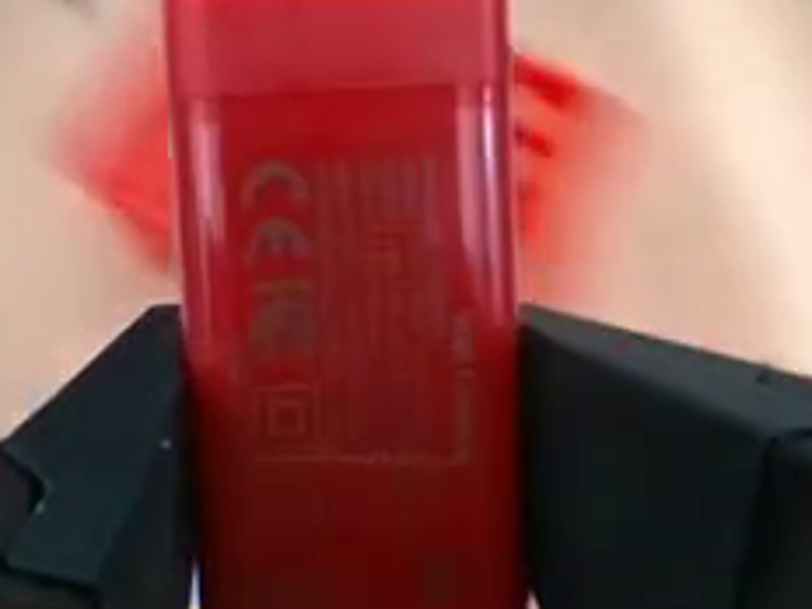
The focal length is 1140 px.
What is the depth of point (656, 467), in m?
0.071
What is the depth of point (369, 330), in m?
0.091
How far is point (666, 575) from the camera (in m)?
0.069
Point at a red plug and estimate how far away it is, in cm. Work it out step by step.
Location: (334, 64)
Edges: (181, 248), (513, 229)
Span in the image = sqrt((513 - 181)^2 + (248 - 229)^2) = 333 px
Physical span: about 2.7 cm
Distance = focal length * physical span / span in the image = 1140 * 2.7 / 333 = 9.2 cm
